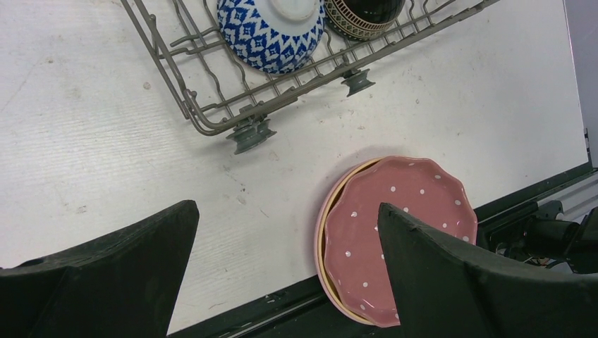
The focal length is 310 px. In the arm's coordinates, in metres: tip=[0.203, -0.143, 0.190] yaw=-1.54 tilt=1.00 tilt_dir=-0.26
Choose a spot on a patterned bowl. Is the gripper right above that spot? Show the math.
Patterned bowl: pixel (271, 28)
Going straight down, the gripper lands at: (221, 196)
Gap right in the image ≈ 0.031 m
Gap up in the image ≈ 0.156 m
Image right, in the arm's axes = (cos(yaw), sin(yaw)) = (cos(-1.54), sin(-1.54)) = (0.031, -1.000)
Image up, in the arm's axes = (-sin(yaw), cos(yaw)) = (1.000, 0.031)
Move = gap right × image right + gap up × image up = 0.031 × (0.031, -1.000) + 0.156 × (1.000, 0.031) = (0.157, -0.026) m
New position = tip + move = (0.203, -0.143) + (0.157, -0.026) = (0.360, -0.169) m
Length of the move = √(0.157² + (-0.026)²) = 0.159 m
Lined up (within 0.02 m)? 0.159 ≥ 0.02, so no
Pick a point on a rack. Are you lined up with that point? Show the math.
Rack: pixel (240, 94)
Going straight down, the gripper lands at: (221, 196)
Gap right in the image ≈ 0.016 m
Gap up in the image ≈ 0.109 m
Image right, in the arm's axes = (cos(yaw), sin(yaw)) = (cos(-1.54), sin(-1.54)) = (0.031, -1.000)
Image up, in the arm's axes = (-sin(yaw), cos(yaw)) = (1.000, 0.031)
Move = gap right × image right + gap up × image up = 0.016 × (0.031, -1.000) + 0.109 × (1.000, 0.031) = (0.109, -0.013) m
New position = tip + move = (0.203, -0.143) + (0.109, -0.013) = (0.312, -0.156) m
Length of the move = √(0.109² + (-0.013)²) = 0.110 m
Lined up (within 0.02 m)? 0.110 ≥ 0.02, so no
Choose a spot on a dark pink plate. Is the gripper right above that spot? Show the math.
Dark pink plate: pixel (407, 182)
Going straight down, the gripper lands at: (221, 196)
Gap right in the image ≈ 0.209 m
Gap up in the image ≈ 0.017 m
Image right, in the arm's axes = (cos(yaw), sin(yaw)) = (cos(-1.54), sin(-1.54)) = (0.031, -1.000)
Image up, in the arm's axes = (-sin(yaw), cos(yaw)) = (1.000, 0.031)
Move = gap right × image right + gap up × image up = 0.209 × (0.031, -1.000) + 0.017 × (1.000, 0.031) = (0.023, -0.208) m
New position = tip + move = (0.203, -0.143) + (0.023, -0.208) = (0.226, -0.351) m
Length of the move = √(0.023² + (-0.208)²) = 0.209 m
Lined up (within 0.02 m)? 0.209 ≥ 0.02, so no
